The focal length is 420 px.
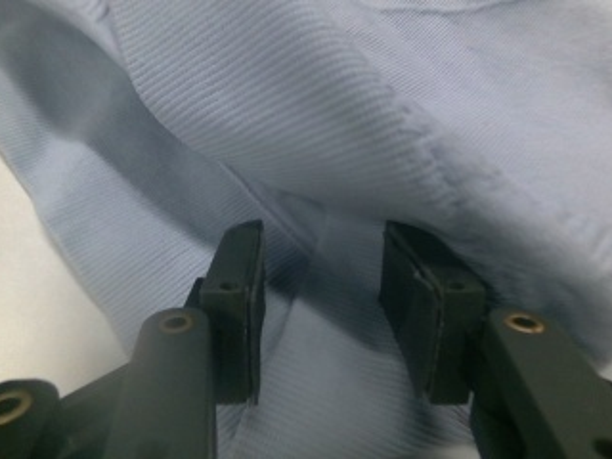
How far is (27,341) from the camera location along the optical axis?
104 millimetres

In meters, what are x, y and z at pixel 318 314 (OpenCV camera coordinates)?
(0.003, 0.020, 0.096)

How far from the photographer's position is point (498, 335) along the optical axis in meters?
0.065

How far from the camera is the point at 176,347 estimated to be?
0.060 meters

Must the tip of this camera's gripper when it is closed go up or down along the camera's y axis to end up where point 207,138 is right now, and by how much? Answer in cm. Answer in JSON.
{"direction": "up", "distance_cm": 2.6}

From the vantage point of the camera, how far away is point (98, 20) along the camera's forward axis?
94 millimetres

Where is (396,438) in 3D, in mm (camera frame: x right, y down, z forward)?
(18, 41, 82)

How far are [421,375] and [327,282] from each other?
1.22 inches

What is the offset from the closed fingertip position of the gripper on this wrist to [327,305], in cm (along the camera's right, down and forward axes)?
(0.1, 1.1, -1.6)

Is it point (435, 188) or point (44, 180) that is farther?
point (44, 180)

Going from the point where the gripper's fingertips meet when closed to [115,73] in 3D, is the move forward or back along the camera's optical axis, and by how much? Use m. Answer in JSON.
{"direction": "forward", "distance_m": 0.031}

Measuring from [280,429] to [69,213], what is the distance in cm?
8.9

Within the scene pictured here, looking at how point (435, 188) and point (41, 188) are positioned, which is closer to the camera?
point (435, 188)

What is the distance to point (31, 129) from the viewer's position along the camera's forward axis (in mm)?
139

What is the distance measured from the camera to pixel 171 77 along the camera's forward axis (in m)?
0.087

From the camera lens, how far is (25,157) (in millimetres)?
133

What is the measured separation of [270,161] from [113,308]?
0.186ft

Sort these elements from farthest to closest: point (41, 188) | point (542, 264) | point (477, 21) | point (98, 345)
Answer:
1. point (477, 21)
2. point (41, 188)
3. point (98, 345)
4. point (542, 264)

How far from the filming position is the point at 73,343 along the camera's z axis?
0.341 feet

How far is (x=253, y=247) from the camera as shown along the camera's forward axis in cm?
8.6

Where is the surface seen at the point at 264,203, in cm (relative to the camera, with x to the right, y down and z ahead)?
(-1.1, -0.7, 11.2)

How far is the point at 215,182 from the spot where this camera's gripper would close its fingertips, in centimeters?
3.6

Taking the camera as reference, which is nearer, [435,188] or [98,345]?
[435,188]

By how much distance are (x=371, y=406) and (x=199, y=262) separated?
5.0 cm

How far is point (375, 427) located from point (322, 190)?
0.051 meters

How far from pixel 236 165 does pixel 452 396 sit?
0.065 metres

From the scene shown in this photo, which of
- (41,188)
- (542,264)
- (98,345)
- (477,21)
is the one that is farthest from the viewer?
(477,21)
